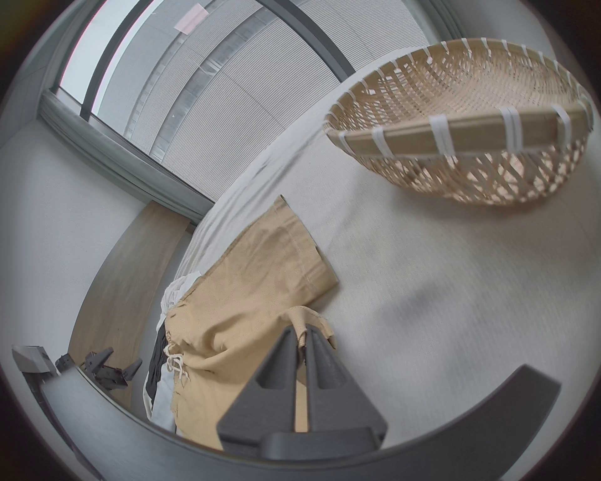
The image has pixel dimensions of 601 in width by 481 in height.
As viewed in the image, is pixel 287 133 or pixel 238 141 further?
pixel 238 141

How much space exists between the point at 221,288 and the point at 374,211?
0.989 ft

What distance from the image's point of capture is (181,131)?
2.695 feet

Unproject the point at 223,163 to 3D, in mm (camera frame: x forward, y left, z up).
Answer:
(1035, 553, 554)

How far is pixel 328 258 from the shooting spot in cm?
15.8

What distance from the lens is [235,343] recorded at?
0.137m

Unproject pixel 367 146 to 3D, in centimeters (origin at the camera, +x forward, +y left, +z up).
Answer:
(7.9, -3.7, 5.3)

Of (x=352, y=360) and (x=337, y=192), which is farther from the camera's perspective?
(x=337, y=192)

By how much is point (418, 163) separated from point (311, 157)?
0.289 meters

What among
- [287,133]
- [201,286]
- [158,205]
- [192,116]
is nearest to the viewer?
[201,286]

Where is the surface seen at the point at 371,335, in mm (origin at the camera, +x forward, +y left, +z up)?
(96, -49, -64)

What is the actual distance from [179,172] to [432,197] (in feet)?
4.755

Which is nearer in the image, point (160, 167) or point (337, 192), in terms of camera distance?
point (337, 192)

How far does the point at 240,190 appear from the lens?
2.179ft

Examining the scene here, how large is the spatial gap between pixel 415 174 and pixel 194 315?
418 mm

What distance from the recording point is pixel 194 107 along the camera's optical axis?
727 millimetres

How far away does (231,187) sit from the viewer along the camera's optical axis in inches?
41.61

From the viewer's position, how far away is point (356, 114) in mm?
165

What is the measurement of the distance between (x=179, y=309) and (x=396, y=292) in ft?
1.627

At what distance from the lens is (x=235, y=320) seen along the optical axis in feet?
0.549

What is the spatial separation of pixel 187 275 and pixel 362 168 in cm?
62.1

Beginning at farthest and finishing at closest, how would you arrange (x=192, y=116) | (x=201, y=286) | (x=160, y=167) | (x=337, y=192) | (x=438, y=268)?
1. (x=160, y=167)
2. (x=192, y=116)
3. (x=201, y=286)
4. (x=337, y=192)
5. (x=438, y=268)

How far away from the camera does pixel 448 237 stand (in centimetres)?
8.6
